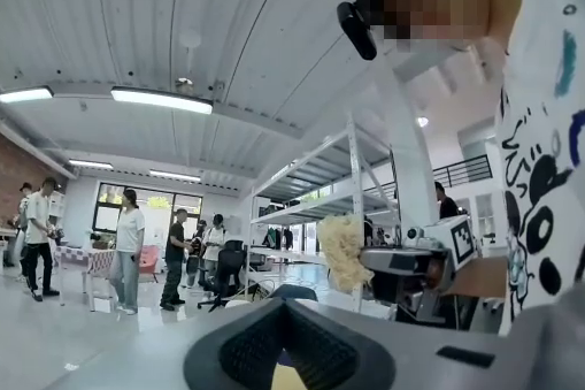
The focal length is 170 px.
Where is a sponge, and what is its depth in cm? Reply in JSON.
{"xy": [341, 252], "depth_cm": 19.1}
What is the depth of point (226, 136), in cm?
296.1
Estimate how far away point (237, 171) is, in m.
4.254
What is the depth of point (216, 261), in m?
2.776
